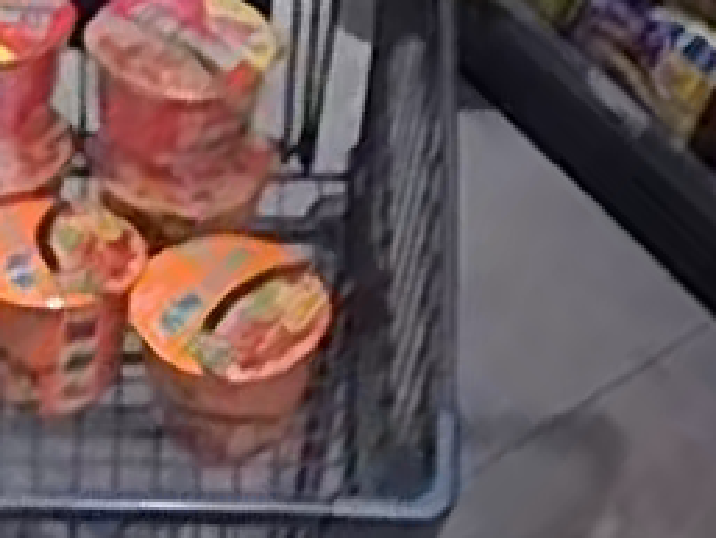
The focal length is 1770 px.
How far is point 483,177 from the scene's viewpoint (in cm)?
203.5

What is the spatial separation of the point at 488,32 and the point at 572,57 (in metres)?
0.12

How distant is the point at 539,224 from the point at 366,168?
410 millimetres

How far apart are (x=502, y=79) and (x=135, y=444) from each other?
0.87 meters

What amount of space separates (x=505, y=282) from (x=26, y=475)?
25.85 inches

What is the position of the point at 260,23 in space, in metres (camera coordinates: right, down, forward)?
(-0.068, -0.171, 1.233)

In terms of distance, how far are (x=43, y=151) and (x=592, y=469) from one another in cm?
69.9

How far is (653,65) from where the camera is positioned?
1.76 meters

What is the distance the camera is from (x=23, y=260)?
1.18 m

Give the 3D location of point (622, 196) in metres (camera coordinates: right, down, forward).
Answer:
(0.274, -0.075, 1.877)

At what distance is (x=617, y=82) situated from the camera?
179.9cm

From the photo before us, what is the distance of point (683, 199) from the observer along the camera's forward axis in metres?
1.79

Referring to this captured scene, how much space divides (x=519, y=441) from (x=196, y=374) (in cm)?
63.8

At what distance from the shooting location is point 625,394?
1761mm

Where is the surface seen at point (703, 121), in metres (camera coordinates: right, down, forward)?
(0.329, -0.141, 1.734)

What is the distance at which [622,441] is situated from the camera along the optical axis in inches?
68.44

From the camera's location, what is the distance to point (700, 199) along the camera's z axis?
1.77m

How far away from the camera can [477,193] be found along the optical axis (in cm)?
204.7
